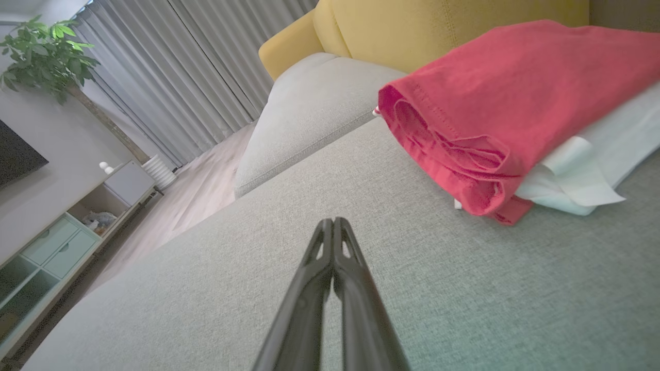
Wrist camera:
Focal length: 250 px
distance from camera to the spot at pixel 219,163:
257 centimetres
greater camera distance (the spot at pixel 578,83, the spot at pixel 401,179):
the spot at pixel 401,179
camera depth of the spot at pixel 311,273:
8 centimetres
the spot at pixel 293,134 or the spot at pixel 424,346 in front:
the spot at pixel 424,346
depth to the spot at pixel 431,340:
14 centimetres
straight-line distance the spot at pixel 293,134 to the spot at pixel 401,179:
47 centimetres
